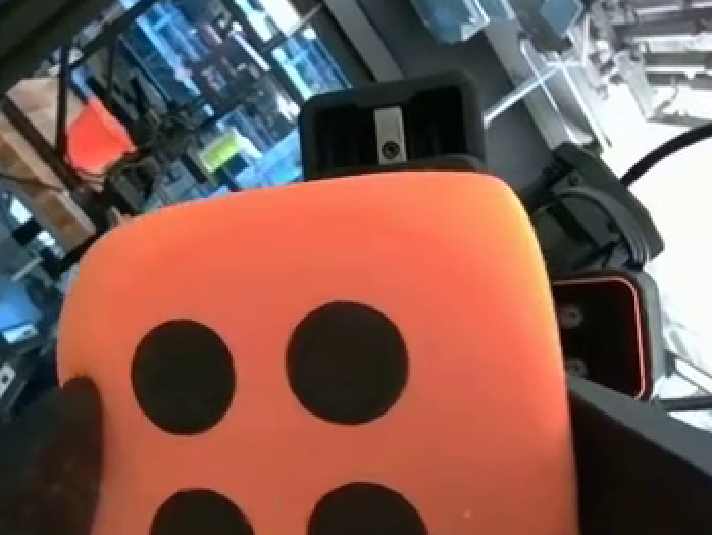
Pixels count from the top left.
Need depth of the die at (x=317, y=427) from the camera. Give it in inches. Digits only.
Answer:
3.6
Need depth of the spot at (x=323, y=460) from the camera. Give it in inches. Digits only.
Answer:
3.6
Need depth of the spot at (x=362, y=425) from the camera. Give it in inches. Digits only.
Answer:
3.6
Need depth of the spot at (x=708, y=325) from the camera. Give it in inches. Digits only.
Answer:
150.2
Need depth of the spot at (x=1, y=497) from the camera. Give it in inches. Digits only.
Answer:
2.6
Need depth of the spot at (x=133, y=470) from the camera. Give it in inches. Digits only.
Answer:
3.6
